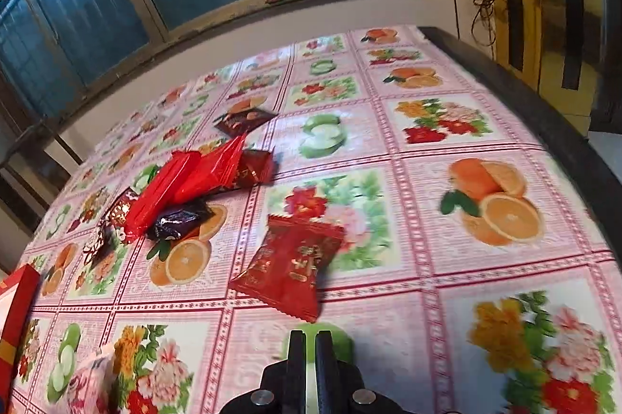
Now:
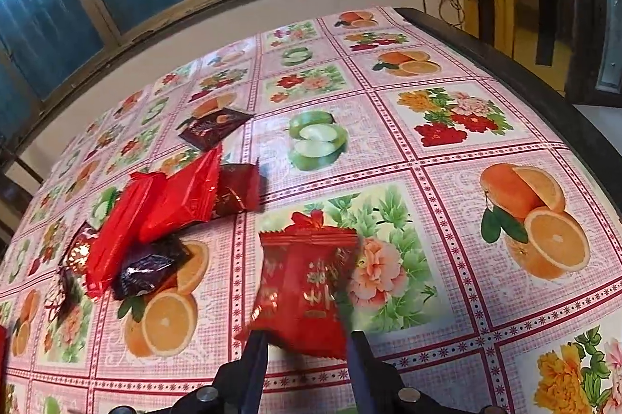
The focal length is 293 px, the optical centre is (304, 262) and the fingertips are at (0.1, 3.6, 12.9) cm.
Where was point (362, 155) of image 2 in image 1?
[356, 148]
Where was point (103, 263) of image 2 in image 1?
[141, 215]
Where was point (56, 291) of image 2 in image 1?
[96, 239]
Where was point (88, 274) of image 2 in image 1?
[126, 226]
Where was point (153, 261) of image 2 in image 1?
[183, 215]
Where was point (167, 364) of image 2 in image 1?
[180, 290]
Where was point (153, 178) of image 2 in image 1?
[190, 155]
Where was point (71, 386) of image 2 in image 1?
[95, 312]
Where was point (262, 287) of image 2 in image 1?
[262, 248]
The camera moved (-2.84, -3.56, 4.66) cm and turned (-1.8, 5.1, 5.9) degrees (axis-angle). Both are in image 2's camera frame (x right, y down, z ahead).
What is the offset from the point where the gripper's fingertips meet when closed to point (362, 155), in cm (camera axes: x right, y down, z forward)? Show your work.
In image 1: (356, 148)
Lens distortion: small
With the camera's turn undone = (356, 148) rotated by (1.8, -5.1, -5.9) degrees = (318, 135)
Disparity in x = 318 - 362 = -44 px
Pixels from centre = 318 - 304 = 14 px
Depth = (focal length × move right - pixels from centre × move ahead) / disparity = (293 × (-2.84) - 14 × 4.66) / (-44) = (-832.12 - 65.24) / (-44) = -897.36 / (-44) = 20.4 cm
Right of the camera ≈ 4.3 cm
Down from the camera ≈ -7.9 cm
Offset = (right, down, depth) - fingertips = (4.3, -7.9, 20.4) - (0.1, 3.6, 12.9) = (4.2, -11.5, 7.5) cm
Would closing now pinch that exact spot? no
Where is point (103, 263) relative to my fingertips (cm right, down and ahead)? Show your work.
In image 1: (141, 215)
Lens distortion: too large to triangulate
Depth ≈ 17.6 cm
Right of the camera ≈ -14.7 cm
Down from the camera ≈ 0.1 cm
Offset = (right, down, depth) - fingertips = (-14.7, 0.1, 17.6) - (0.1, 3.6, 12.9) = (-14.8, -3.5, 4.7) cm
Would closing now pinch that exact spot? no
